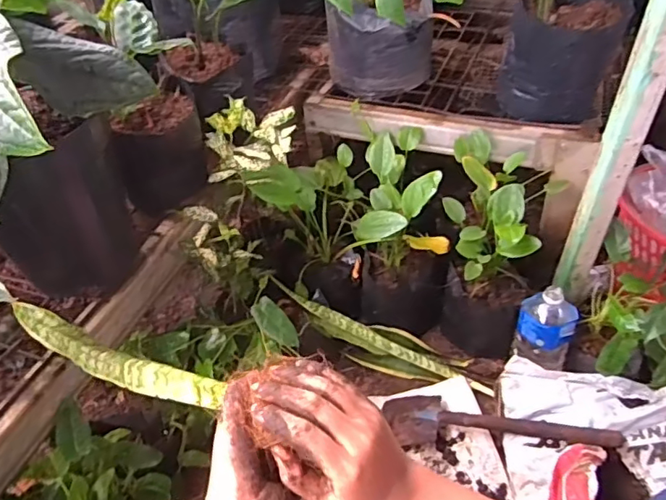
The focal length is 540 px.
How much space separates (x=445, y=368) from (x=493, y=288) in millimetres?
176

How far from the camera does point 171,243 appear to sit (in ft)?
2.898

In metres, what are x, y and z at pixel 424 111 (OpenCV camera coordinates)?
(0.193, -0.291, 1.149)

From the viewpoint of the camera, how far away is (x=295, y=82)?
129.4 centimetres

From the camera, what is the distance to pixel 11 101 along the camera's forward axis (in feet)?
1.579

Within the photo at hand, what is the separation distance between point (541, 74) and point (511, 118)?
119mm

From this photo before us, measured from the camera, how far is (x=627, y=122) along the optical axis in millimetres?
775

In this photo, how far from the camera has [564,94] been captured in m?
1.005

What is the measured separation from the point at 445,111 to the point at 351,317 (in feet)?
1.548

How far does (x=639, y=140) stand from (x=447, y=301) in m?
0.447

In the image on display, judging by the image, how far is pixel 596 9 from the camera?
100.8 cm

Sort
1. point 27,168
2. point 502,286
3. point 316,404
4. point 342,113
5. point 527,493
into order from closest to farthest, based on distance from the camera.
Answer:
point 316,404 → point 27,168 → point 527,493 → point 502,286 → point 342,113

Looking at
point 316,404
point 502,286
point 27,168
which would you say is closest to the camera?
point 316,404

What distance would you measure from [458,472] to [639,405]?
12.83 inches

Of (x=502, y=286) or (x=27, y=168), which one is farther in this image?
(x=502, y=286)

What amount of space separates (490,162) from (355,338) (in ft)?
1.434

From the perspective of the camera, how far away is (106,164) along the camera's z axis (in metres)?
0.736

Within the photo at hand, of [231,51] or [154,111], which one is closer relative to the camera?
[154,111]

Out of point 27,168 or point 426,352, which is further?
point 426,352

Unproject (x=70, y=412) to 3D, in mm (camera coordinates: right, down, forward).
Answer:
(-347, 215, 717)

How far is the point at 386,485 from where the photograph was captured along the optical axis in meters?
0.401

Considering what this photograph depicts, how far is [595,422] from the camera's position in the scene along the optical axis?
35.38 inches

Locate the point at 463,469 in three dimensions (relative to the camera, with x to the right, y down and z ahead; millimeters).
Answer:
(220, 368, 917)
